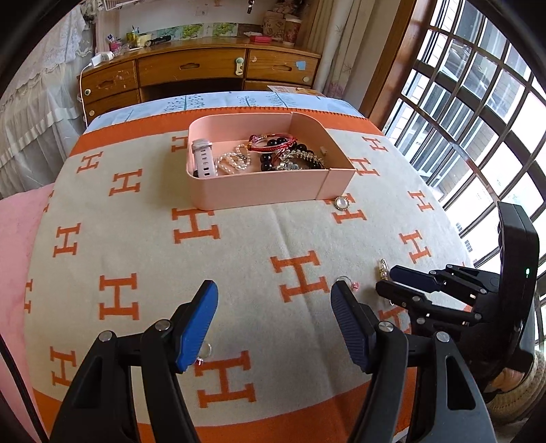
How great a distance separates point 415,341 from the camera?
0.063 m

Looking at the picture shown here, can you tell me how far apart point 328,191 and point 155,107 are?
39.3 centimetres

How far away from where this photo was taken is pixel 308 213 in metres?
0.234

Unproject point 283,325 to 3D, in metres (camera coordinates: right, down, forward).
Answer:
(0.010, 0.079, 0.164)

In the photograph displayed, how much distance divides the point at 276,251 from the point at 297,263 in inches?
0.92

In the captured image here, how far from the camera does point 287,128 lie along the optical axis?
292 mm

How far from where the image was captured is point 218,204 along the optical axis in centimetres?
20.9

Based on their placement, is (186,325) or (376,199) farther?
(376,199)

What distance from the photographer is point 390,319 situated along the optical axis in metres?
0.178

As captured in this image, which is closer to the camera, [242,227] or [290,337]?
[290,337]

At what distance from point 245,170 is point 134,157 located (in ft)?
0.562

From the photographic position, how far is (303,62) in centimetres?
73.6

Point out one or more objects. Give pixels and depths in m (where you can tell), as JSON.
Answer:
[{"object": "pale watch strap", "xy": [204, 157], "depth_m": 0.182}, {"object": "pink-stone ring", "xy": [355, 286]}, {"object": "small ring", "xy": [205, 351]}]

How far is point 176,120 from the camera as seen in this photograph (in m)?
0.307

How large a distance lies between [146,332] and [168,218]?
157mm

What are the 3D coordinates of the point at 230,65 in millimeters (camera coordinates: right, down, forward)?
(-181, -735, 705)

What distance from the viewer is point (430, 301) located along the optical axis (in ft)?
0.437

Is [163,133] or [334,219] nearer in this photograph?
[334,219]
